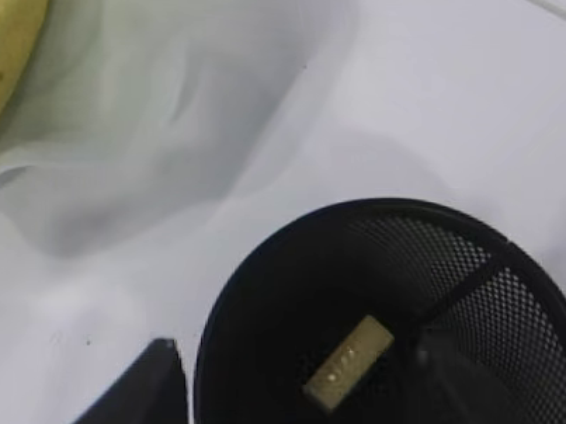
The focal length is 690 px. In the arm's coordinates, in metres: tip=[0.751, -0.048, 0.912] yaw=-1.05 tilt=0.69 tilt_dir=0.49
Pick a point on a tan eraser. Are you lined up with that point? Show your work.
Tan eraser: at (349, 362)
Spot straight below the gripper: (278, 375)
Offset right in the picture ≈ 0.023 m
Offset up in the picture ≈ 0.003 m
Picture right, in the arm's axes = (cos(yaw), sin(yaw)) = (cos(-1.05), sin(-1.05)) = (0.498, -0.867)
Picture up, in the arm's axes = (-sin(yaw), cos(yaw)) = (0.867, 0.498)
Move = offset right × picture right + offset up × picture up = 0.023 × (0.498, -0.867) + 0.003 × (0.867, 0.498) = (0.014, -0.018) m
Goal = tip + move = (0.751, -0.048) + (0.014, -0.018) = (0.765, -0.066) m
Distance to move = √(0.014² + (-0.018)²) = 0.023 m
Lined up (within 0.02 m)? 0.023 ≥ 0.02, so no
